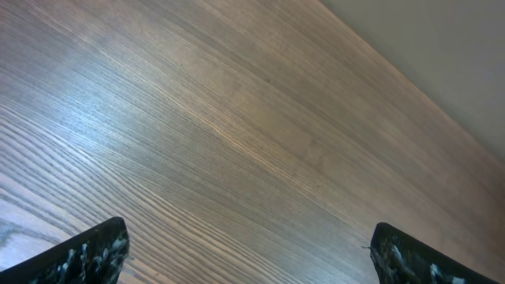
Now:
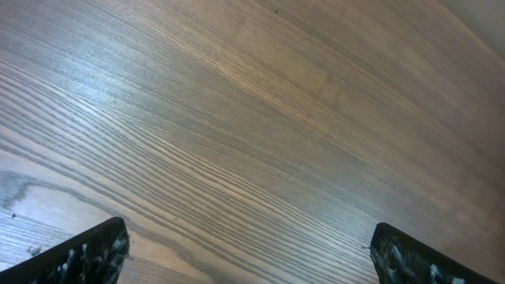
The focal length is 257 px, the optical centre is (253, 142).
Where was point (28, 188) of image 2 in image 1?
[11, 235]
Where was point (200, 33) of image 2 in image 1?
[199, 96]
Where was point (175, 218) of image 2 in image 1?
[156, 273]
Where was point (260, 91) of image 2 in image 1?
[250, 151]
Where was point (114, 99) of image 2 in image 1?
[112, 152]
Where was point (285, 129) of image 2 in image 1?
[271, 188]
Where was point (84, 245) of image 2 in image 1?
on the gripper
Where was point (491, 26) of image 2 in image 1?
[454, 104]
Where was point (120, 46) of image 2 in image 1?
[124, 104]
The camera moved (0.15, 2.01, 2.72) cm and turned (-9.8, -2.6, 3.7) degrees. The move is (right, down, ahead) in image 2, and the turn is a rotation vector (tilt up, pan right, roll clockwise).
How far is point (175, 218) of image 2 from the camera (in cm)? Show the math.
In image 1: (156, 273)
Lens distortion: small
With the camera's turn undone = (156, 273) rotated by (9.8, 2.6, -3.7) degrees = (182, 225)
Shift in x = 182 - 175 = 7 px, too small to triangulate
Depth: about 34.6 cm
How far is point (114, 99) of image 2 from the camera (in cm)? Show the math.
In image 1: (112, 152)
Lens distortion: small
With the camera's turn undone = (112, 152) rotated by (9.8, 2.6, -3.7) degrees = (126, 117)
Shift in y = 117 - 99 = 18 px
Pixels from centre = 117 - 142 = -25 px
Depth = (focal length * move down - pixels from centre * move ahead) / shift = (257 * 2.01 - (-25) * 2.72) / 18 = (516.57 - (-68)) / 18 = 584.57 / 18 = 32.5 cm
